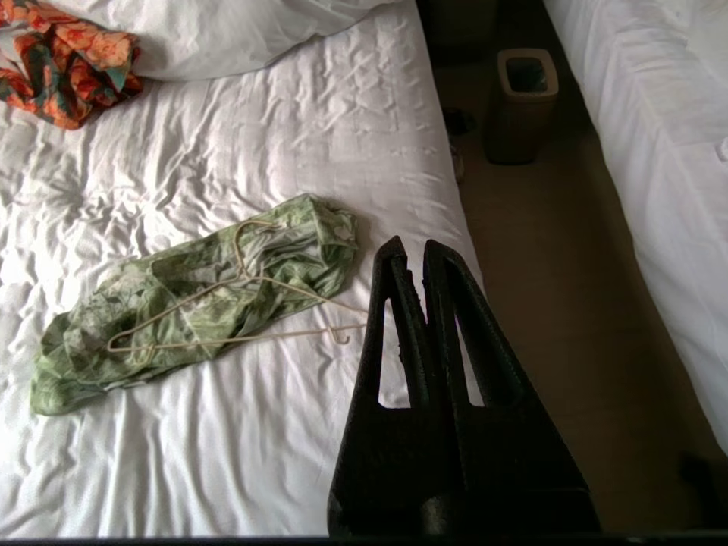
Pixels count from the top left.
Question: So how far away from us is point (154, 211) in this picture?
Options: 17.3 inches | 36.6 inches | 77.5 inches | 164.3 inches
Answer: 36.6 inches

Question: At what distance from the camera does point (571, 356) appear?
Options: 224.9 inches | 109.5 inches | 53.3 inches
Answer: 53.3 inches

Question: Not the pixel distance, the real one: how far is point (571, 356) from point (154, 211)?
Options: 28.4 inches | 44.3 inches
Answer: 44.3 inches

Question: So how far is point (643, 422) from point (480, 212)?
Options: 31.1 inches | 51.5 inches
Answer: 31.1 inches

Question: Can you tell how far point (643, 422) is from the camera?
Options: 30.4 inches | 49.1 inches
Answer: 49.1 inches

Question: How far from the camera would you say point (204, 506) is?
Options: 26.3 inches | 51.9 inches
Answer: 26.3 inches

